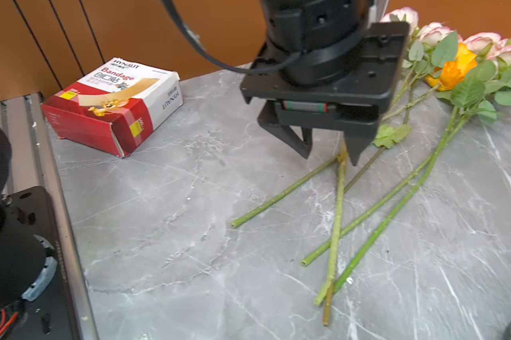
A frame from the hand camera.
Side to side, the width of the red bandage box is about 16.0 centimetres.
